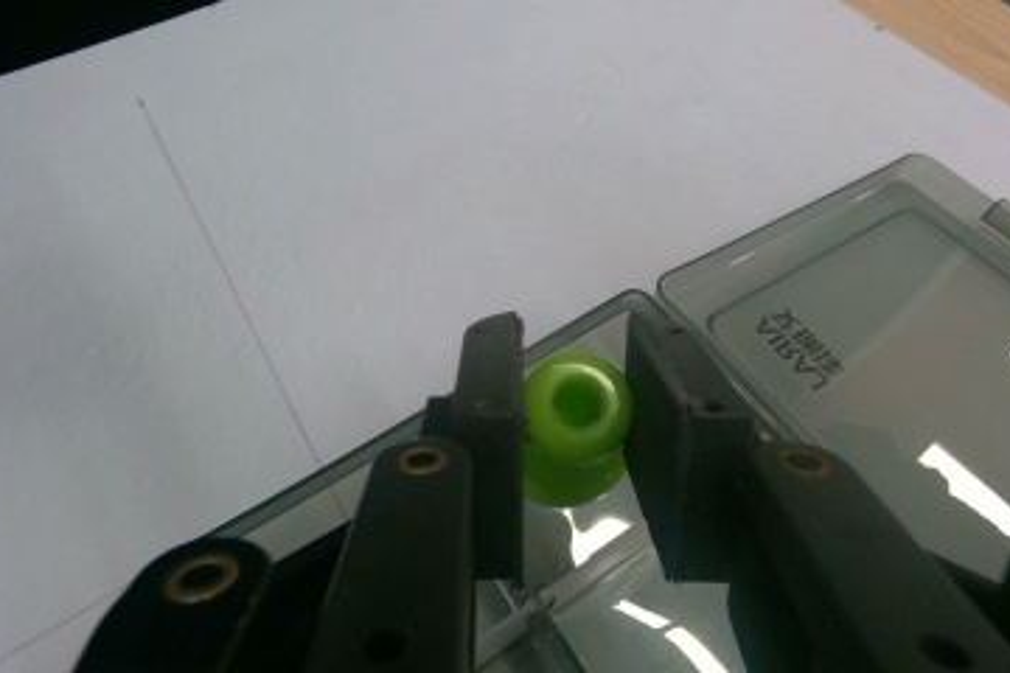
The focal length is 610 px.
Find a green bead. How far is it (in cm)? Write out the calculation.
Location: (579, 391)
Opposite edges: (577, 354), (577, 461)
Span in pixels = 461 - 354 = 107 px
True span: about 1.8 cm
Distance from the camera = focal length * true span / span in pixels = 610 * 1.8 / 107 = 10.3 cm
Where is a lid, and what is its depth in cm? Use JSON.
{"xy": [901, 318], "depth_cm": 19.9}
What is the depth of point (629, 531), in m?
0.167
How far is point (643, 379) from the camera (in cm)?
9.4
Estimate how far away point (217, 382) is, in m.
0.194
